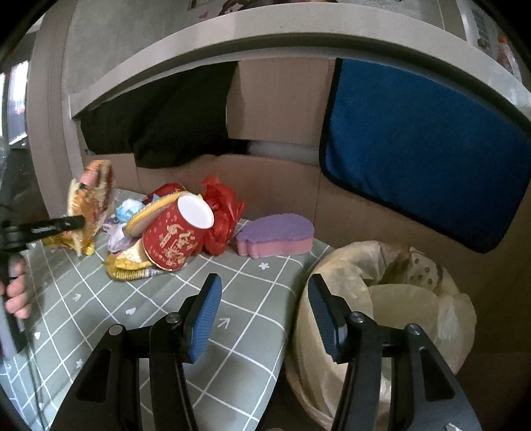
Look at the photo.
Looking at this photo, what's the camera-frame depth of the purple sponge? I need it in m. 0.271 metres.
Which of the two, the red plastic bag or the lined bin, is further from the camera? The red plastic bag.
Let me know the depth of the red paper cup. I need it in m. 0.203 metres.
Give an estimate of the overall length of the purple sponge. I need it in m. 0.106 metres.
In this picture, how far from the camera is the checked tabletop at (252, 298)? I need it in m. 0.214 metres.
